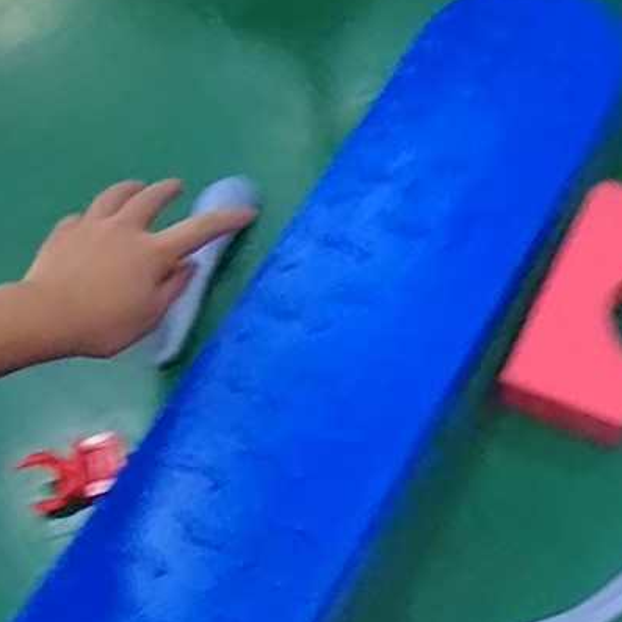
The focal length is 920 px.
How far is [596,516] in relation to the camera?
20.28 inches

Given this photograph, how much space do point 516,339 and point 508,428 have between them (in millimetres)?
52

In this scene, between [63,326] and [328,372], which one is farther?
[328,372]

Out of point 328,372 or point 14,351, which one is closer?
point 14,351

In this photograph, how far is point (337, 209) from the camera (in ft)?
1.857

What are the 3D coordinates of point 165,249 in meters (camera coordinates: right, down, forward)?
(-0.078, -0.032, 0.491)

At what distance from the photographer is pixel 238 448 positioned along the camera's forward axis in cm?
49.5

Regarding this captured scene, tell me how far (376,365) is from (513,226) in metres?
0.119

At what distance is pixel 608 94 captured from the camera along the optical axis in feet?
1.930

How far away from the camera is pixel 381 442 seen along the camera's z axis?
0.491 meters

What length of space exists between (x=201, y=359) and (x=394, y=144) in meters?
0.183

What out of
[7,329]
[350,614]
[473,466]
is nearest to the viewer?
[7,329]

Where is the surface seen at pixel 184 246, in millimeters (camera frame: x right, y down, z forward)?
(-69, -35, 504)

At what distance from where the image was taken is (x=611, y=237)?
545 millimetres

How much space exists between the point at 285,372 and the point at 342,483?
7.3cm

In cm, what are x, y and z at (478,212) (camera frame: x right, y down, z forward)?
(9.8, -5.7, 55.5)

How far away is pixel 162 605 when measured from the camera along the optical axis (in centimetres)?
44.8

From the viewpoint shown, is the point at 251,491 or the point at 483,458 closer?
the point at 251,491

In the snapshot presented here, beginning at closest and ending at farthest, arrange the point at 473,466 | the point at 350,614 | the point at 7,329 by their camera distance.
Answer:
1. the point at 7,329
2. the point at 350,614
3. the point at 473,466

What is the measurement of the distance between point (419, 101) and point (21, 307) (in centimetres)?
29.5

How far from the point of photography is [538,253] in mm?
546

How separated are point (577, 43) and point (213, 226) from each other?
0.263 meters

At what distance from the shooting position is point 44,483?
53.8 centimetres
